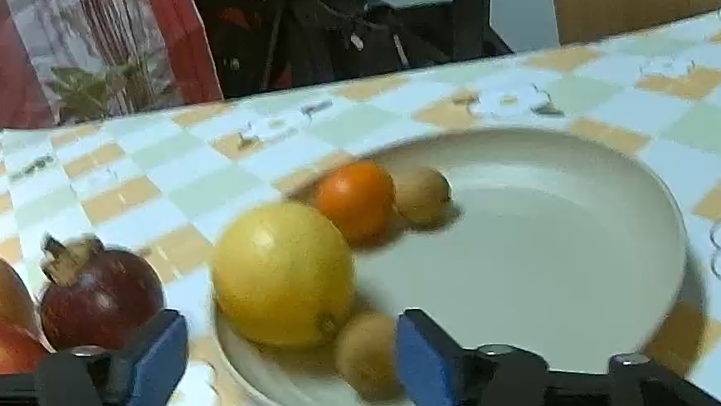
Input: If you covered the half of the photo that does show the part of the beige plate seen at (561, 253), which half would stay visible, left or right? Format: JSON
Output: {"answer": "left"}
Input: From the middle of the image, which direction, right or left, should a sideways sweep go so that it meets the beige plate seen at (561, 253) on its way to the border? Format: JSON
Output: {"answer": "right"}
